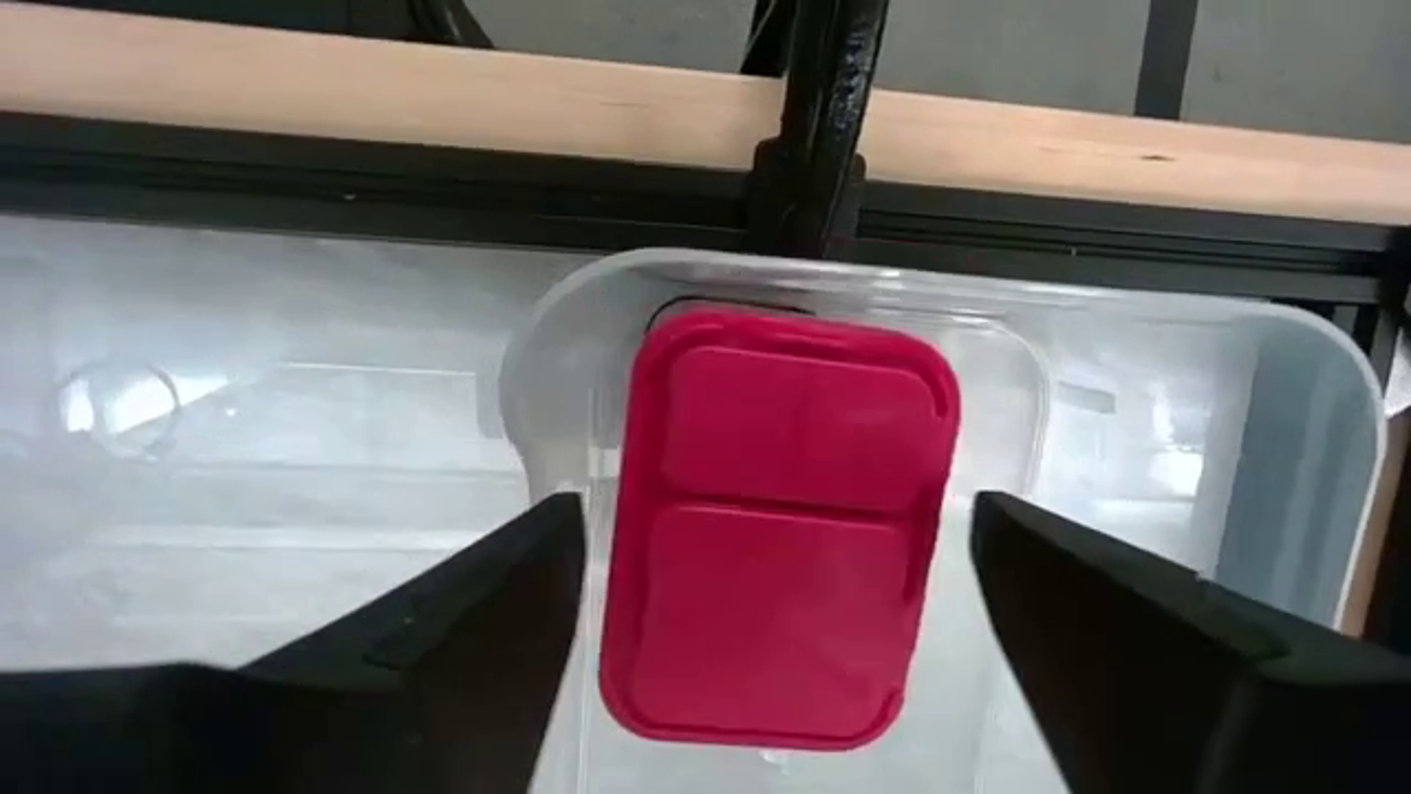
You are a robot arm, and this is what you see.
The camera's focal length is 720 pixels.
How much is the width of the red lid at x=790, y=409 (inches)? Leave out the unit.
1.8
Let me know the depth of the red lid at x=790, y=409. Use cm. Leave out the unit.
10.2
